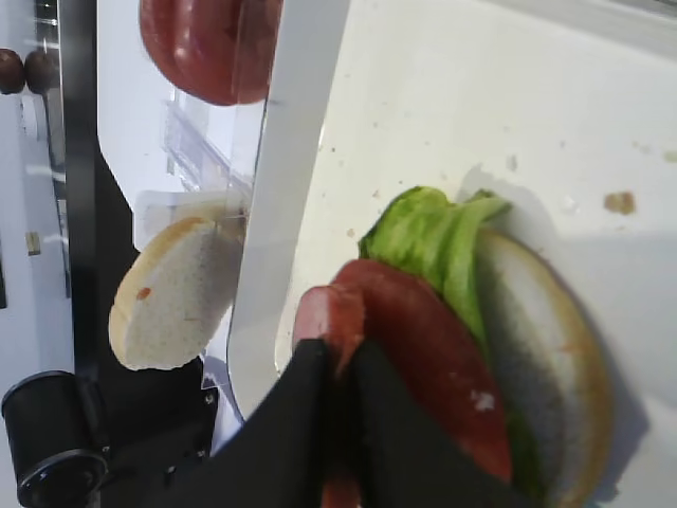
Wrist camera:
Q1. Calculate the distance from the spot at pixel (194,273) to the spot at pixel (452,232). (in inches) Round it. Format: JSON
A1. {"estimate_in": 6}

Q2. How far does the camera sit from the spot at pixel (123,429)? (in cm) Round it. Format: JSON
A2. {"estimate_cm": 43}

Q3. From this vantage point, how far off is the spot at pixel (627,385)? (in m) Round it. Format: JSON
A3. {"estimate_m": 0.12}

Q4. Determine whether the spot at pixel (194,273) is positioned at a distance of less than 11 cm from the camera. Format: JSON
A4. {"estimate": false}

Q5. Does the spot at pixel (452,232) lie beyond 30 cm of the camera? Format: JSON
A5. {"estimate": false}

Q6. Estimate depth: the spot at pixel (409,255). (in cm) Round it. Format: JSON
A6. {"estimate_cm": 14}

